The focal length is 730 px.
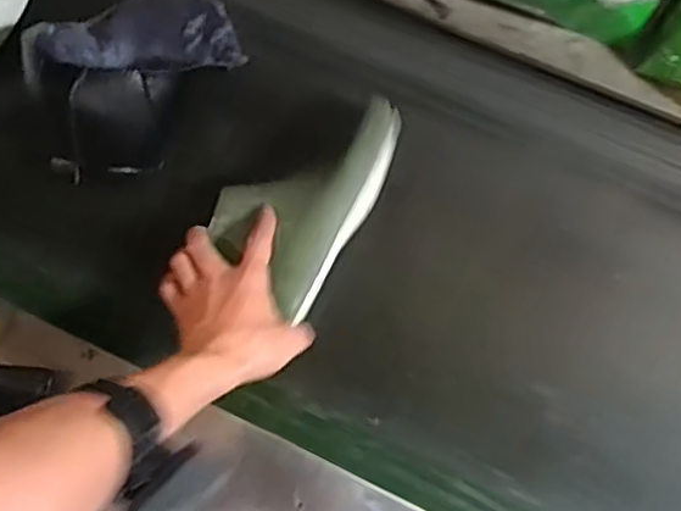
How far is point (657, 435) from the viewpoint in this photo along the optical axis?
701mm

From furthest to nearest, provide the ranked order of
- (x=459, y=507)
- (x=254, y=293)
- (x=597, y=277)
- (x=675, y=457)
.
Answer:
(x=597, y=277) > (x=675, y=457) > (x=459, y=507) > (x=254, y=293)

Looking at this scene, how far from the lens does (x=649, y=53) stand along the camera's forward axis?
2.649 ft

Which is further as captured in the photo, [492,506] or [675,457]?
[675,457]

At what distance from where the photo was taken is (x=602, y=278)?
2.548 ft

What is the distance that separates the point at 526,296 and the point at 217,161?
35.0cm

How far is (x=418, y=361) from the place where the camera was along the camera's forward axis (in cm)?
70.2

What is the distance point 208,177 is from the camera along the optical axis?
76.9cm

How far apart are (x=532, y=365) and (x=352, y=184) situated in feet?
0.820

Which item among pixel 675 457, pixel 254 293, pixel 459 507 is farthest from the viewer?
pixel 675 457

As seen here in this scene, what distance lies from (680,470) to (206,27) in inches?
25.31

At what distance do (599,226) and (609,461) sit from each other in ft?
0.842

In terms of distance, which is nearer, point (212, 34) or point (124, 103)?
point (124, 103)

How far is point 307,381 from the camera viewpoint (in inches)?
26.46

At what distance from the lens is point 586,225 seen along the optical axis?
80.5 centimetres

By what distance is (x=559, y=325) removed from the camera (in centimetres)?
75.8

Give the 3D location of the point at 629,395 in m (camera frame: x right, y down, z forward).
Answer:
(0.278, 0.137, 0.723)

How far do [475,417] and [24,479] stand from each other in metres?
0.425

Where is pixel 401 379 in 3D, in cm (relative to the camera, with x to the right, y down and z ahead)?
(5.7, 11.7, 68.9)

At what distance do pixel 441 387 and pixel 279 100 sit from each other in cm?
34.3

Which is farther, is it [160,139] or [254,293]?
[160,139]

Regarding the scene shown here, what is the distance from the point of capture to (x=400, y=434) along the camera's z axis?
0.661 metres

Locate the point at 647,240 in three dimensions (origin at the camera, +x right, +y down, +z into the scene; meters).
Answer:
(0.323, -0.014, 0.800)
